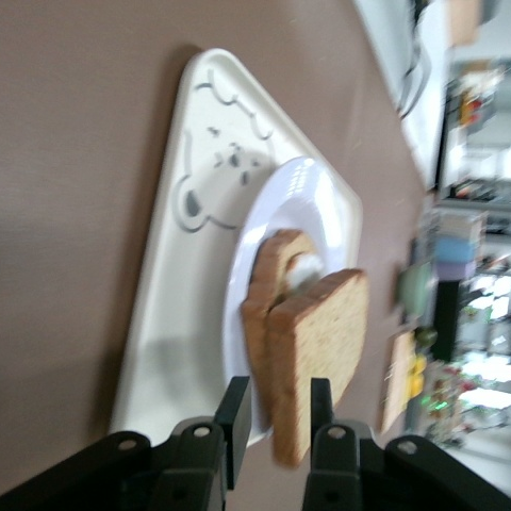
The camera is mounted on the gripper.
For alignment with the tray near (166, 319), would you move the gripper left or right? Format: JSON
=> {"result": "left"}
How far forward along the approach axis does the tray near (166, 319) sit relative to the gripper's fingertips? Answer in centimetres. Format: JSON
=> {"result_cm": 8.2}
